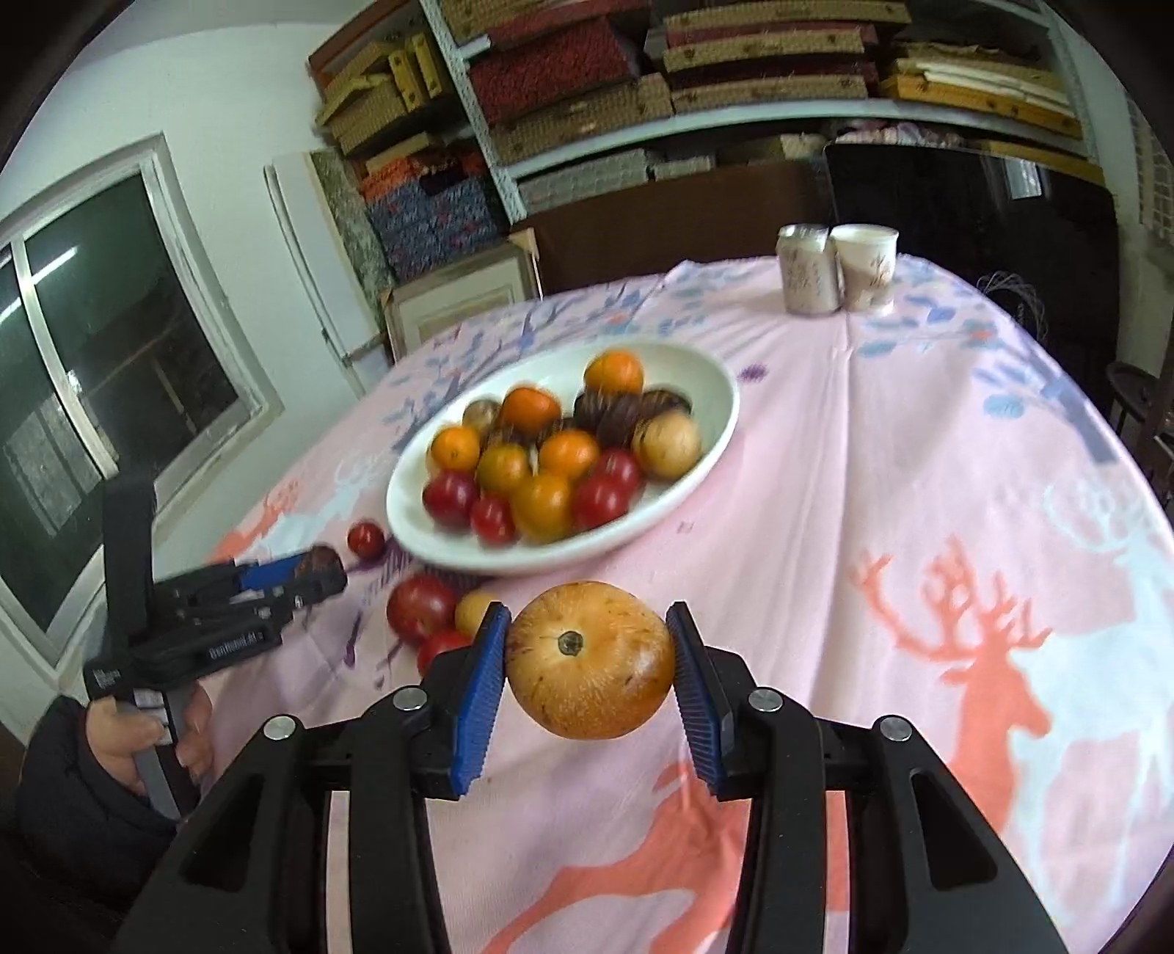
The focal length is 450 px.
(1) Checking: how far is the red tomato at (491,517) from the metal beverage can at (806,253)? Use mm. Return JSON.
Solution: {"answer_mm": 387}
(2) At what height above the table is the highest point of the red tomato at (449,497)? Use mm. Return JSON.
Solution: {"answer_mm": 43}
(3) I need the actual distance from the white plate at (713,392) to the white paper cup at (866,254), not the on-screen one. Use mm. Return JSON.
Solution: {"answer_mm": 249}
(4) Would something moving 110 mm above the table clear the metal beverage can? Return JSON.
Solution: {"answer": true}
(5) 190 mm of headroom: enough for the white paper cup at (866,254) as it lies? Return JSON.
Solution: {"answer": true}
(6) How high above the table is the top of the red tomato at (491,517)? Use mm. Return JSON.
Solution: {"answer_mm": 32}
